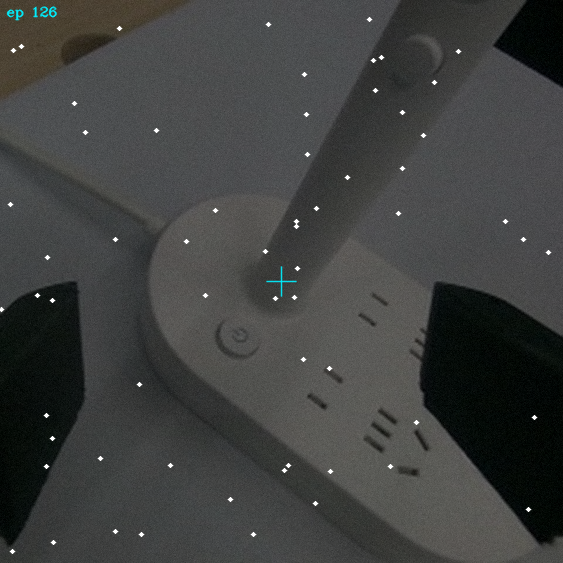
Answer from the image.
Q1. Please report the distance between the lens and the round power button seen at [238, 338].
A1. 18.5 centimeters.

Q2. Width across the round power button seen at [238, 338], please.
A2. 1.6 centimeters.

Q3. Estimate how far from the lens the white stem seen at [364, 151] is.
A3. 12.9 centimeters.

